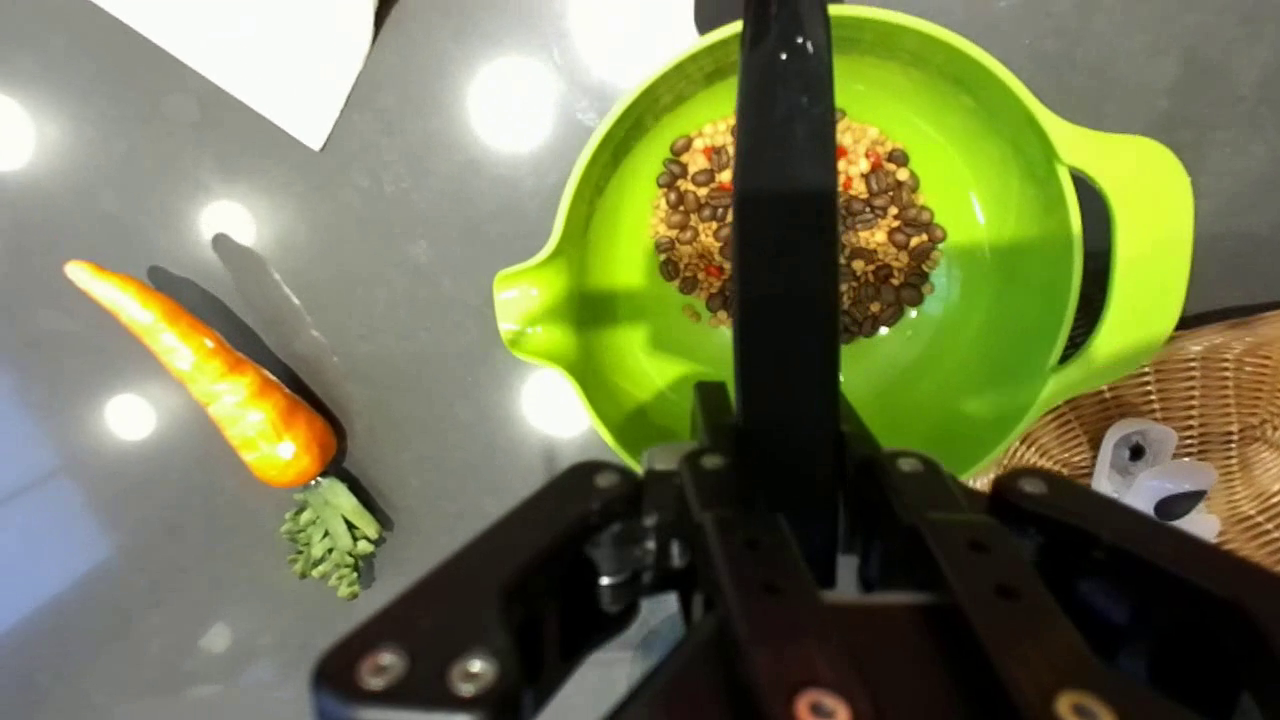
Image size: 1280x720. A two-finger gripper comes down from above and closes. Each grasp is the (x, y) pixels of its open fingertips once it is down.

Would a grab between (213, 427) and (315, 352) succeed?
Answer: Yes

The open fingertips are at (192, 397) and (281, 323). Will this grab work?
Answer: Yes

